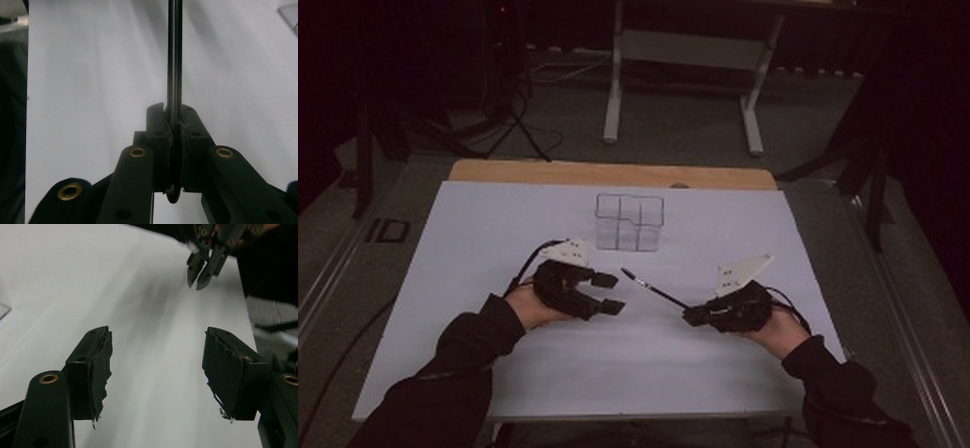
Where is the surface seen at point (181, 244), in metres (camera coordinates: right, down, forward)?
(0.073, -0.207, 0.463)

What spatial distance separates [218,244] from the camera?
19.7 centimetres

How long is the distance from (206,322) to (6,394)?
25.7 cm

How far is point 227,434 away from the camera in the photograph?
7.83 inches

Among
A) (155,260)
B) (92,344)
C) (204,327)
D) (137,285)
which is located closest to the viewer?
(92,344)

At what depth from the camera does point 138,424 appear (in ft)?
0.600

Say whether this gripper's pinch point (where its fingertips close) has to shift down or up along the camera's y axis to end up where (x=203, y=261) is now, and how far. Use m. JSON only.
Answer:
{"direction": "up", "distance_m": 0.078}

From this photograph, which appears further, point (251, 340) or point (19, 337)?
point (251, 340)

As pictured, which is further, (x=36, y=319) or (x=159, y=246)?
(x=159, y=246)

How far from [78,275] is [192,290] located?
0.612 ft

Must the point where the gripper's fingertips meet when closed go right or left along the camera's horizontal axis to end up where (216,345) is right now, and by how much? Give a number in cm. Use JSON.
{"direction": "right", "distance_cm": 2.6}

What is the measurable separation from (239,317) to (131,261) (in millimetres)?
208

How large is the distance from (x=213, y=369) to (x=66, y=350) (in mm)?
169

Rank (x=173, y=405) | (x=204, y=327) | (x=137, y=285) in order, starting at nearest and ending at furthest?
(x=173, y=405) → (x=204, y=327) → (x=137, y=285)

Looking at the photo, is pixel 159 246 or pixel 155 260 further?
pixel 159 246

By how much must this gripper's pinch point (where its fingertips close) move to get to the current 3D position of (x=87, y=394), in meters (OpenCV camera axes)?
(-0.027, 0.014, -0.040)

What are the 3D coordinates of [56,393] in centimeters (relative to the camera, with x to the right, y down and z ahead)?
(-2.9, 1.8, 6.1)

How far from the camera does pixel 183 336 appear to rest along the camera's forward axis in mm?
271

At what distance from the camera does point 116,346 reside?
23.3 centimetres

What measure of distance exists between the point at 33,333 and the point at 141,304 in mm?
145

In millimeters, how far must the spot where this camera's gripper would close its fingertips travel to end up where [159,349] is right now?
134

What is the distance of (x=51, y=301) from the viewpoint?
9.98 inches

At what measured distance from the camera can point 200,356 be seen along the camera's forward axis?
0.257 metres

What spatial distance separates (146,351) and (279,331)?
128.0cm

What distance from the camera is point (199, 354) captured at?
0.846 feet

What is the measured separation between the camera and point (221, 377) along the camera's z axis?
0.087 meters

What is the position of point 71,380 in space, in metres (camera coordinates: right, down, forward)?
(-0.028, 0.016, 0.072)
